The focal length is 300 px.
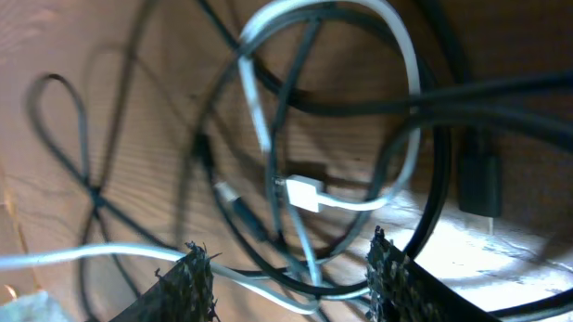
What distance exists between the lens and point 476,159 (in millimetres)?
94

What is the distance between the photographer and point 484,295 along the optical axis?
0.105 metres

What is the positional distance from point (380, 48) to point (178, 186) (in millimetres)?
161

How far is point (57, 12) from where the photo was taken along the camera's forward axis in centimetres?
26.7

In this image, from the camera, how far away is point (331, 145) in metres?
0.128

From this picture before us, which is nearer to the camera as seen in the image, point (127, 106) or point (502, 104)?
point (502, 104)

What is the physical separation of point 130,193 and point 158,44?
13.8 cm

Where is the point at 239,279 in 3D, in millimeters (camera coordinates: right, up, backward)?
(-29, -74, -187)

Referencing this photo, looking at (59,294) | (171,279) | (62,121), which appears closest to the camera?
(171,279)

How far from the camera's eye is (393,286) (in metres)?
0.070

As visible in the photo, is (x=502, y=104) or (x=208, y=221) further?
(x=208, y=221)

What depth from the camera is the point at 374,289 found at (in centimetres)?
8.5

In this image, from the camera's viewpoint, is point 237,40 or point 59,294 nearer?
point 237,40

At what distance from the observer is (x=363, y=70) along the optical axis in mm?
112

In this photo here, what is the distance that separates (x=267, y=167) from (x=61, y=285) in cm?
58.0

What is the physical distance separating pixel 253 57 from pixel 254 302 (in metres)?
0.144

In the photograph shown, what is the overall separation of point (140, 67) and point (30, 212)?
52.7cm

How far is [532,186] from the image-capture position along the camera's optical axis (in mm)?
90

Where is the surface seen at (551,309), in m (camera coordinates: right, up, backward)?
(0.080, -0.045, -0.091)

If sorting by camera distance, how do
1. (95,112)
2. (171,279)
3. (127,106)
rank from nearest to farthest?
(171,279), (127,106), (95,112)

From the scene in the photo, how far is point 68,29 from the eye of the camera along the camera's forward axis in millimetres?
261

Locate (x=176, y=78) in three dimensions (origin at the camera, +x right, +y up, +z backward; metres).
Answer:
(-0.067, 0.050, -0.182)
